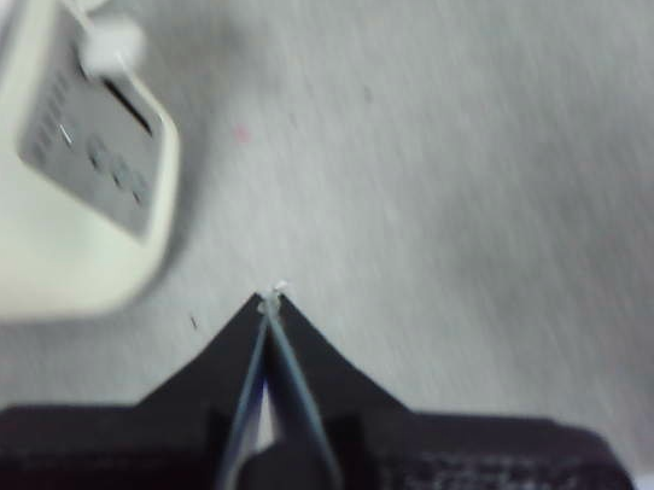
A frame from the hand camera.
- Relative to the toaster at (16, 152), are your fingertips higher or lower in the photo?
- Lower
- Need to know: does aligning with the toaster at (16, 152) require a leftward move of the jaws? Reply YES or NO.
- YES
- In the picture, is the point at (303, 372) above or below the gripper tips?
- Below
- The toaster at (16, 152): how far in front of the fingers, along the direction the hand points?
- Approximately 9.6 centimeters
